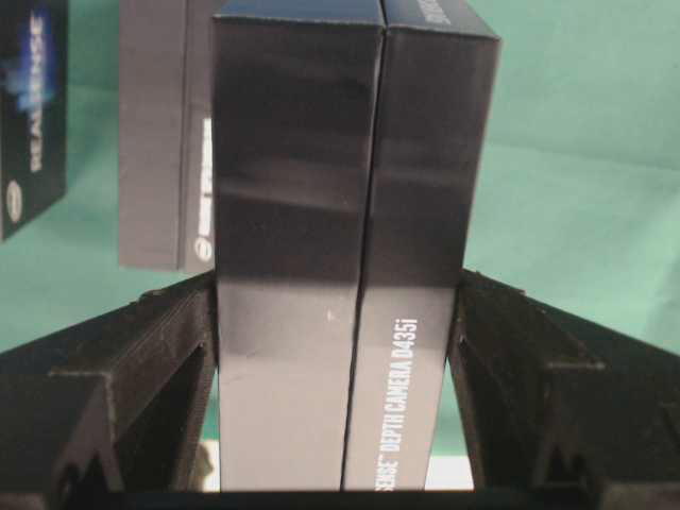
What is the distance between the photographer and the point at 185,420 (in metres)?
0.129

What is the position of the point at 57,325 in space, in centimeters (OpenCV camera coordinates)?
(-19.1, 4.3, 47.5)

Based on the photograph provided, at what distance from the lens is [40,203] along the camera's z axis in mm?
401

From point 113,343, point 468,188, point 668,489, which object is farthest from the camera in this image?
point 468,188

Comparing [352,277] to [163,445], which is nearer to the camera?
[163,445]

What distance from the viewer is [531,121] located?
0.418 m

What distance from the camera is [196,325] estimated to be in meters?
0.133

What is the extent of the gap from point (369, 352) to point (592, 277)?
0.341 metres

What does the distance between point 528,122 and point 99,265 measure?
11.40 inches

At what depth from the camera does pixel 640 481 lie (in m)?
0.077

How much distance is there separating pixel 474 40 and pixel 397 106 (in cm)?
1.7

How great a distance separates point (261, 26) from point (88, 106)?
1.112 feet

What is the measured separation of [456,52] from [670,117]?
34.9 cm

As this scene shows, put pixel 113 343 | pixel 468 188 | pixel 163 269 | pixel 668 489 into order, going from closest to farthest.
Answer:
pixel 668 489
pixel 113 343
pixel 468 188
pixel 163 269

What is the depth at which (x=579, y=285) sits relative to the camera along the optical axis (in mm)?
455

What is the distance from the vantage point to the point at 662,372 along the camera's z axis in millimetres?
93

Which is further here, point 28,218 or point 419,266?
point 28,218

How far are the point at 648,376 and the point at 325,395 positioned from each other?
0.263ft

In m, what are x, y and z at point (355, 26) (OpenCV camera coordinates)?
(0.003, -0.040, 0.118)

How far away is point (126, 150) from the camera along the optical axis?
338 mm

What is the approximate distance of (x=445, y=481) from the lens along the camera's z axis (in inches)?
20.15

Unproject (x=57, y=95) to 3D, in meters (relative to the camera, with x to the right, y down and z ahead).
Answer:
(-0.163, -0.098, 0.403)

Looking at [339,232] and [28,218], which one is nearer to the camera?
[339,232]
